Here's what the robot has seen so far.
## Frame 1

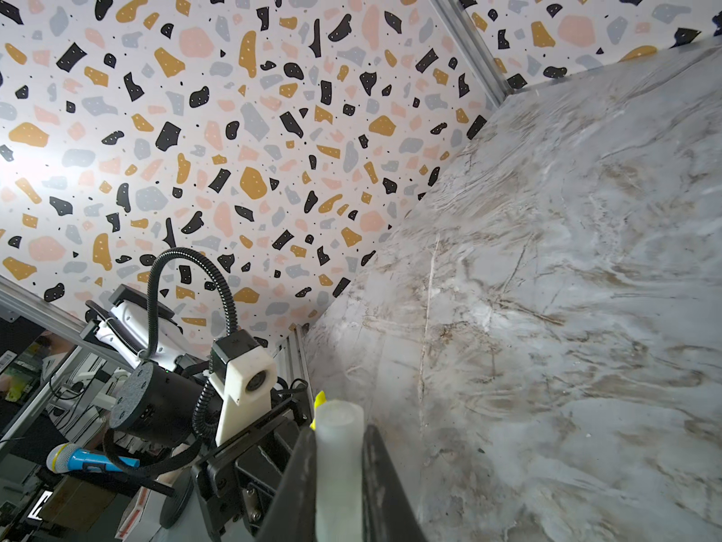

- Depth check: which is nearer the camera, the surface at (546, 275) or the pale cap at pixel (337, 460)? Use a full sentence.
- Out of the surface at (546, 275) and the pale cap at pixel (337, 460), closest to the camera is the pale cap at pixel (337, 460).
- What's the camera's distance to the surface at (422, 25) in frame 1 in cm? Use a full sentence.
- The surface at (422, 25) in frame 1 is at a depth of 66.7 cm.
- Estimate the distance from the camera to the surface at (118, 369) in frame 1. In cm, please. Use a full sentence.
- The estimated depth of the surface at (118, 369) in frame 1 from the camera is 75.3 cm.
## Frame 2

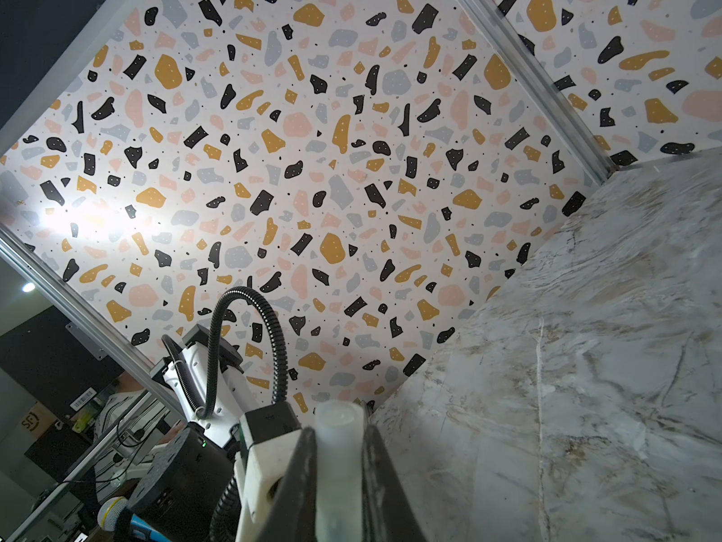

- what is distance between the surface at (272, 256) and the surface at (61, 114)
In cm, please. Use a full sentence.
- Measured point to point, the surface at (272, 256) and the surface at (61, 114) are 53.0 cm apart.
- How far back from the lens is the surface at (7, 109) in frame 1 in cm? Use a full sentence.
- The scene depth at the surface at (7, 109) in frame 1 is 51.2 cm.
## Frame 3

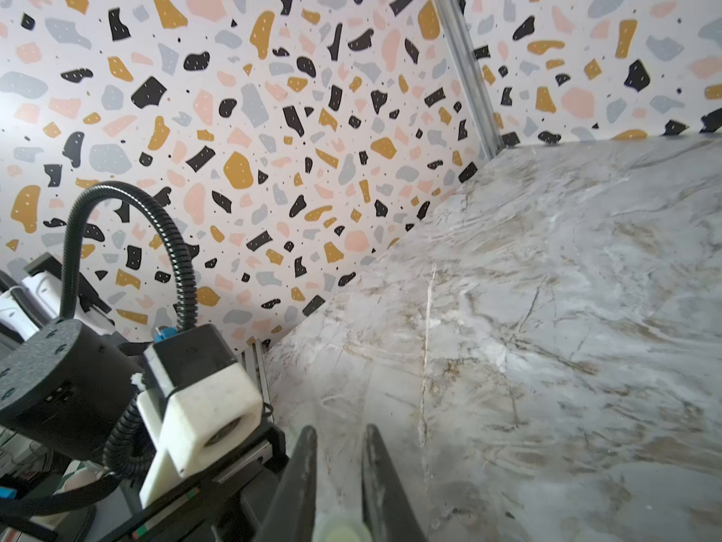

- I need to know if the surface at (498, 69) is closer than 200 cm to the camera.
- yep
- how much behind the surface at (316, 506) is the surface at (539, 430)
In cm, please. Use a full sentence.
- How much farther the surface at (539, 430) is than the surface at (316, 506) from the camera: 22.4 cm.
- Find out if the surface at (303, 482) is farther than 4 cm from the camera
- yep
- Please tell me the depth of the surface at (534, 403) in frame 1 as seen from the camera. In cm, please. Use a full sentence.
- The range from the camera to the surface at (534, 403) in frame 1 is 29.6 cm.
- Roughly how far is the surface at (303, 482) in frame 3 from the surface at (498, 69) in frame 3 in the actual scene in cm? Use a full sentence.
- The estimated distance from the surface at (498, 69) in frame 3 to the surface at (303, 482) in frame 3 is 80.2 cm.
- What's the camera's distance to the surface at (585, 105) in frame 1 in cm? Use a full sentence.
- The scene depth at the surface at (585, 105) in frame 1 is 49.6 cm.
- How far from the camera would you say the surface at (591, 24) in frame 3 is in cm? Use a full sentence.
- From where the picture was taken, the surface at (591, 24) in frame 3 is about 49.9 cm away.
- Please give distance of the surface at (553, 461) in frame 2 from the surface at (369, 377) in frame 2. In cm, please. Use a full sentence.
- The 3D distance between the surface at (553, 461) in frame 2 and the surface at (369, 377) in frame 2 comes to 43.2 cm.
